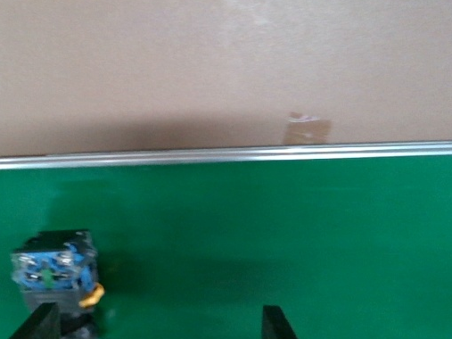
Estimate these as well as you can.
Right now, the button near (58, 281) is 6.0cm from the gripper tips.
